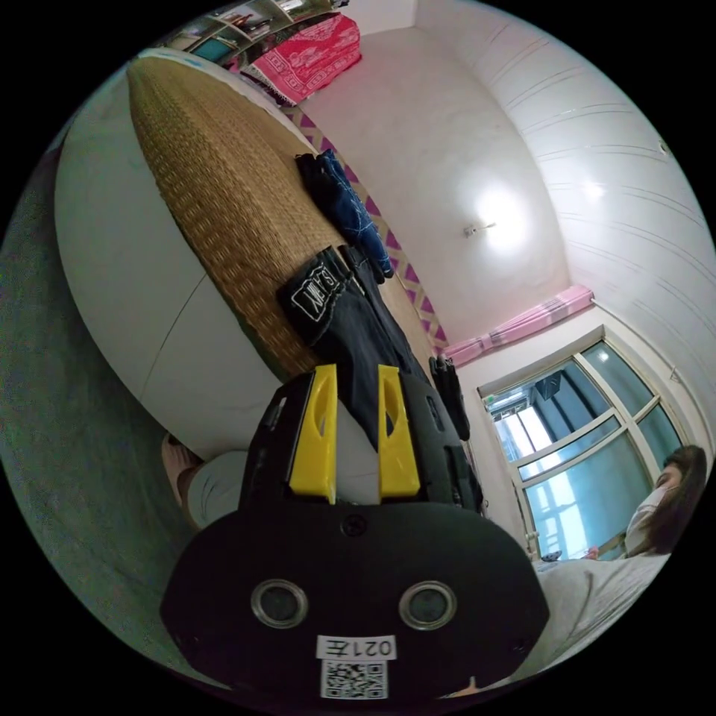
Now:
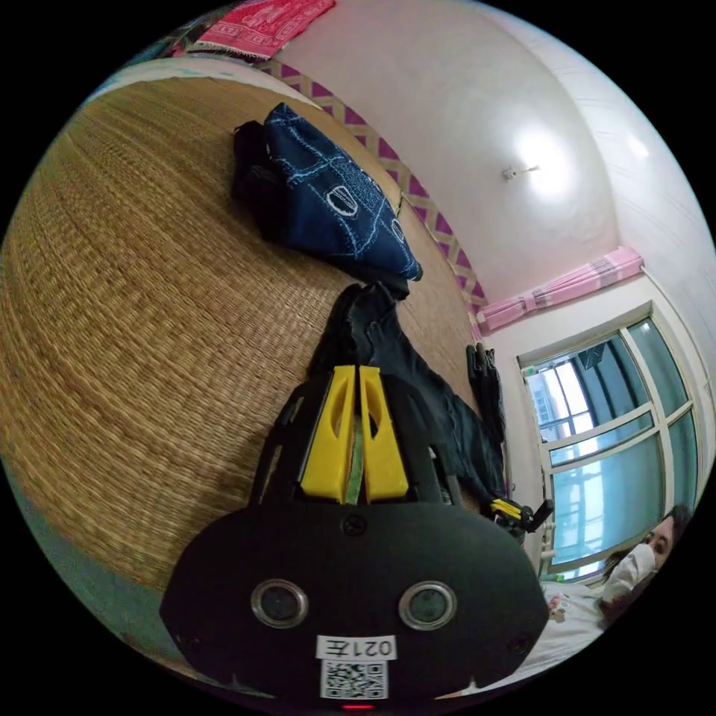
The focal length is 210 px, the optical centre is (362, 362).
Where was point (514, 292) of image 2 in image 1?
[472, 334]
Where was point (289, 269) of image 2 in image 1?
[330, 227]
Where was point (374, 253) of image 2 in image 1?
[368, 239]
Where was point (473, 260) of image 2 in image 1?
[436, 306]
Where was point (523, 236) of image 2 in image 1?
[480, 284]
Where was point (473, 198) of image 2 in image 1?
[438, 252]
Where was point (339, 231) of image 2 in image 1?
[354, 214]
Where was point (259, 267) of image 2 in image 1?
[321, 217]
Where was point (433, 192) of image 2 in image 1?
[405, 245]
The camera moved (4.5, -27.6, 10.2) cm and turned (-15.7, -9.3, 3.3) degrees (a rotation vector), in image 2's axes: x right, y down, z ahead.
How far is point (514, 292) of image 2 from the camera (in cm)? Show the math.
Same point in image 1: (472, 334)
Lens distortion: too large to triangulate
Depth: about 186.6 cm
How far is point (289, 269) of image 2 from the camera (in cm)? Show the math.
Same point in image 1: (330, 227)
Lens distortion: too large to triangulate
Depth: about 19.6 cm
